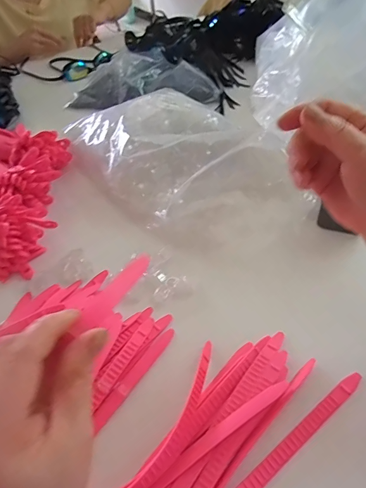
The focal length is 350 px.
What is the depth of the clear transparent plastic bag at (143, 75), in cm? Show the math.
Endpoints: (67, 104), (219, 96)
Actual size: about 32.9 cm
Size in pixels = sqrt((219 - 67)^2 + (104 - 96)^2) = 152 px
Depth = focal length * actual size / size in pixels = 350 * 32.9 / 152 = 75.8 cm
